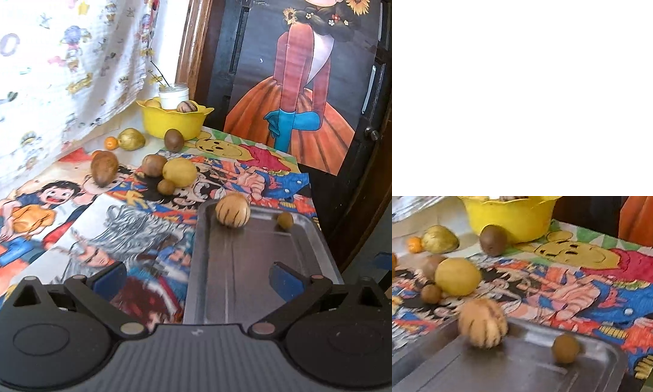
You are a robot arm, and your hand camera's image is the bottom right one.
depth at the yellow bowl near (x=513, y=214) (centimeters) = 57.8
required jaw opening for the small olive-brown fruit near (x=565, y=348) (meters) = 0.027
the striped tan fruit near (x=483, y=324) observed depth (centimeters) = 32.7
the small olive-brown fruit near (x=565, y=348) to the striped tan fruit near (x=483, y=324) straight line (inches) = 3.3
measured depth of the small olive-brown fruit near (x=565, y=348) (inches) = 12.2
